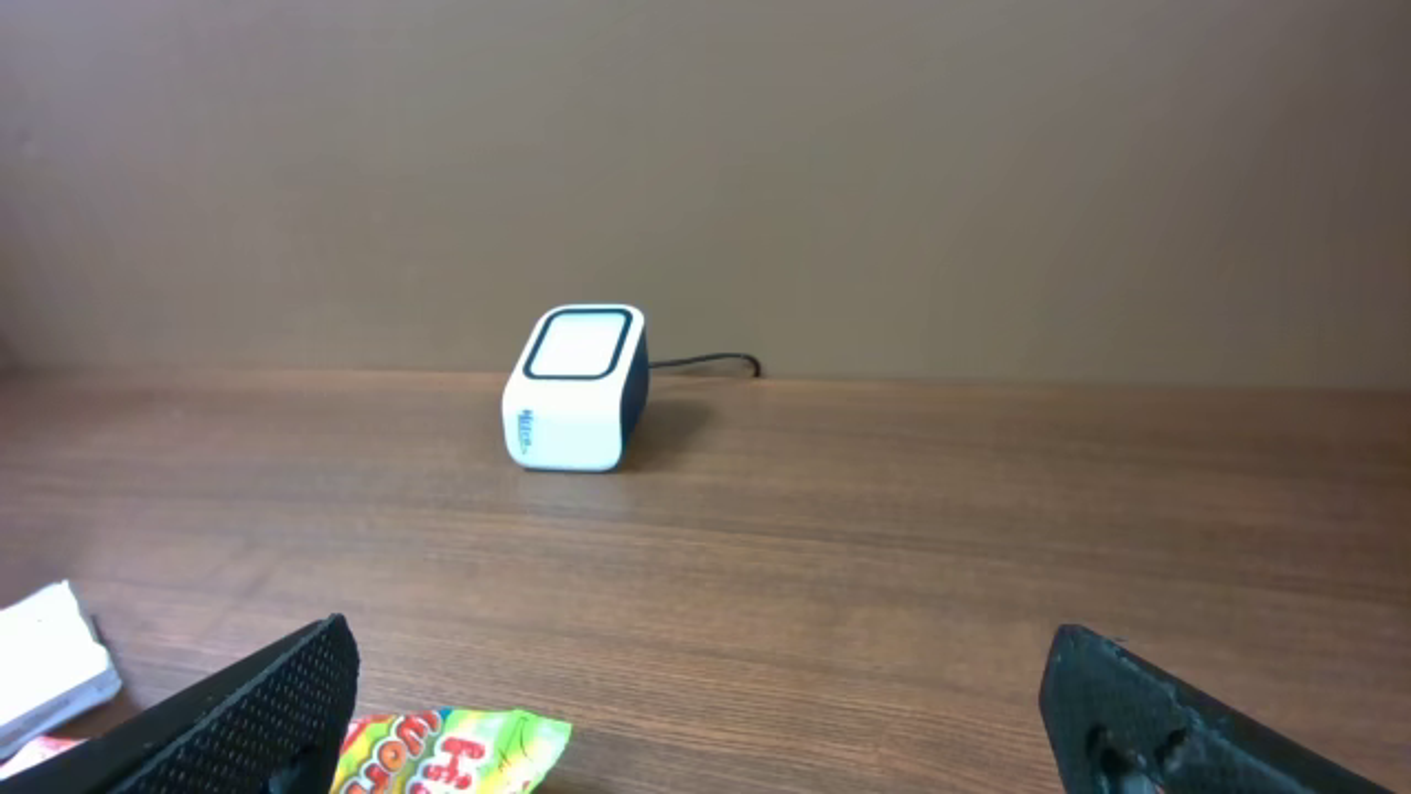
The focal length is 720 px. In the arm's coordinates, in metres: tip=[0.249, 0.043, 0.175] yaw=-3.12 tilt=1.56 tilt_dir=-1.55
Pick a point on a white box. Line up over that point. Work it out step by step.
White box: pixel (45, 660)
Where the gripper would land: below the picture
Offset right in the picture: about -0.329 m
Offset up in the picture: about 0.182 m
Picture right, in the arm's axes = (cos(yaw), sin(yaw)) = (cos(-3.12), sin(-3.12)) = (-1.000, -0.022)
Picture up, in the arm's axes = (-sin(yaw), cos(yaw)) = (0.022, -1.000)
Move = offset right * picture right + offset up * picture up = -0.329 * (-1.000, -0.022) + 0.182 * (0.022, -1.000) = (0.333, -0.175) m
New position = tip + move = (0.249, 0.043) + (0.333, -0.175) = (0.582, -0.132) m
Distance to move = sqrt(0.333^2 + (-0.175)^2) = 0.376 m
Lined up to begin with (within 0.02 m)? 0.376 >= 0.02, so no
